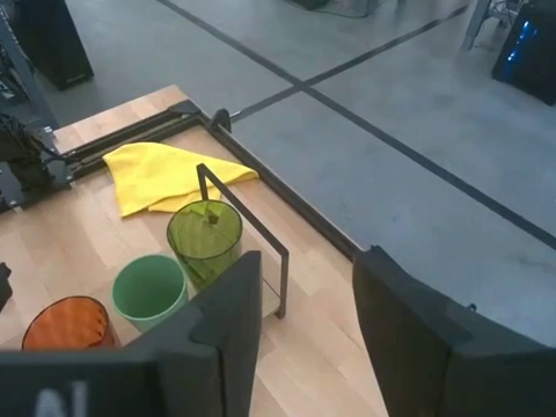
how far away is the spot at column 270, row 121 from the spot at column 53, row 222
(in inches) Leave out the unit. 70.6
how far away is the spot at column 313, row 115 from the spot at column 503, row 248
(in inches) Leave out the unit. 52.0
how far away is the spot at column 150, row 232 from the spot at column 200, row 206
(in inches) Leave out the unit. 10.4
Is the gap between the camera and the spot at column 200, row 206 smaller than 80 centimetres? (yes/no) Yes.
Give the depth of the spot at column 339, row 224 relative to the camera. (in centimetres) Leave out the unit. 182.8
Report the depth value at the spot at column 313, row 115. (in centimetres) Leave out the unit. 240.6
